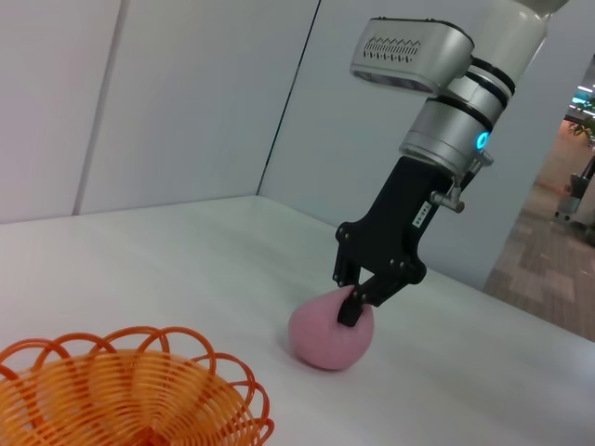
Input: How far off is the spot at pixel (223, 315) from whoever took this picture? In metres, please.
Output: About 0.489 m from the camera.
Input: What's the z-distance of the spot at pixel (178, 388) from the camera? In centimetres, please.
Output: Its depth is about 33.4 cm.
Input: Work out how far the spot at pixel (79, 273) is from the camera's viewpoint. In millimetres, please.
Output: Roughly 474 mm from the viewpoint.
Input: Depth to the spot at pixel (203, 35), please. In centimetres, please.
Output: Its depth is about 67.0 cm.
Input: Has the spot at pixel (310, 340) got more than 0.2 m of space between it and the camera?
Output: yes
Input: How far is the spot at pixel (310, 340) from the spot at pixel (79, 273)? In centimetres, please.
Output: They're about 20.0 cm apart.
